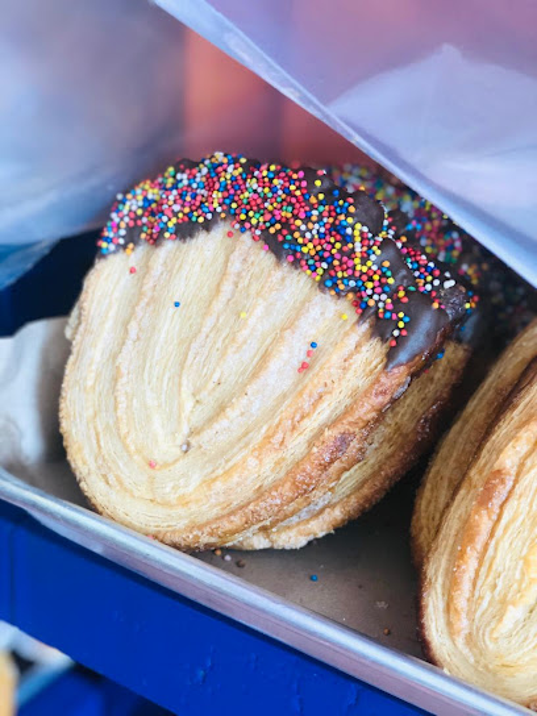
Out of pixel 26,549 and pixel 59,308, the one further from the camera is pixel 59,308.
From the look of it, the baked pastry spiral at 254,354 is 12.3 in from the camera.
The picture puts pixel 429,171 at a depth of 11.1 in.
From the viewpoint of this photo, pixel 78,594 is 12.2 in away.
